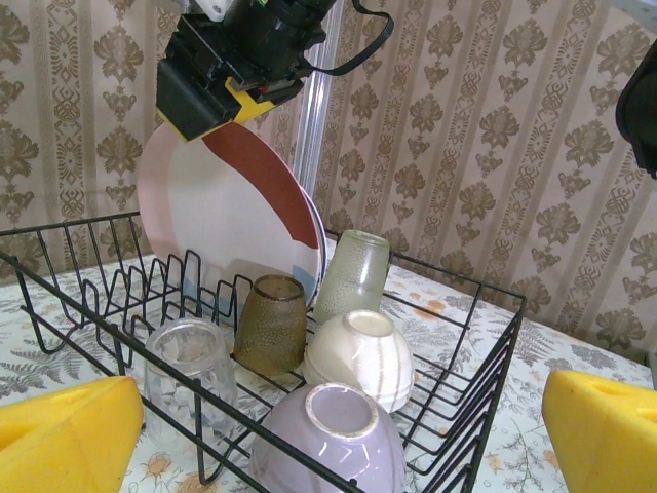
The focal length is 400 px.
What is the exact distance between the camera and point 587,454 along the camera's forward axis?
0.256ft

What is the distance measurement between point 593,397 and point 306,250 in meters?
0.331

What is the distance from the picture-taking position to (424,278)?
2.489ft

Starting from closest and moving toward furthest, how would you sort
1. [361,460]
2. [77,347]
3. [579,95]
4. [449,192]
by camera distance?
[361,460] → [77,347] → [579,95] → [449,192]

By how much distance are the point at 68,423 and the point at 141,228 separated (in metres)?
0.658

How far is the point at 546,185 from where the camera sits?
67.3cm

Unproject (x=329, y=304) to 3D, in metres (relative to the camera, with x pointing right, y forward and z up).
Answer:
(-0.004, 0.470, -0.067)

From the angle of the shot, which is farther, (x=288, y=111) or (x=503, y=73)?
(x=288, y=111)

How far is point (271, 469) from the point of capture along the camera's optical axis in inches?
9.99

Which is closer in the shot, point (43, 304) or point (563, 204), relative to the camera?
point (43, 304)

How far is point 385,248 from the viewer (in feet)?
1.549

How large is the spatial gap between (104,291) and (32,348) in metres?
0.130

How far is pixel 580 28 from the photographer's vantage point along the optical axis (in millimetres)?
609

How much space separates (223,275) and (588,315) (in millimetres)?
603

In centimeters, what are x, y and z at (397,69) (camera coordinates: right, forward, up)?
(13.0, 78.4, 35.0)

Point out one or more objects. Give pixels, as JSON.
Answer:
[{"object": "dish rack", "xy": [477, 286]}]

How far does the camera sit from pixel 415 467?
13.41 inches

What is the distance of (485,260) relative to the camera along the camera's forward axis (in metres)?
0.755
